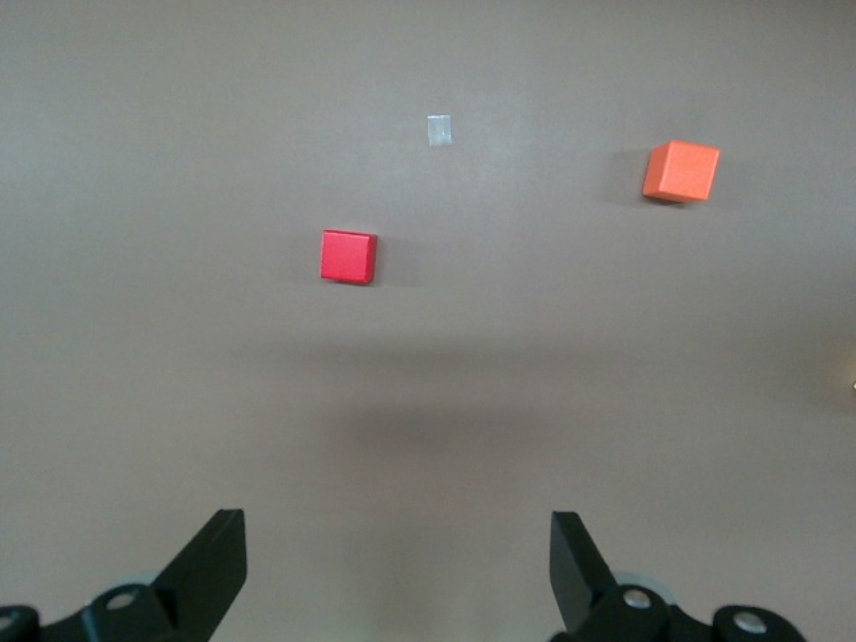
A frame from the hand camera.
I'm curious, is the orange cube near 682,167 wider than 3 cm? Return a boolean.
true

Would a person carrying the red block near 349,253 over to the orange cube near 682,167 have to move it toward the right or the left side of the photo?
right

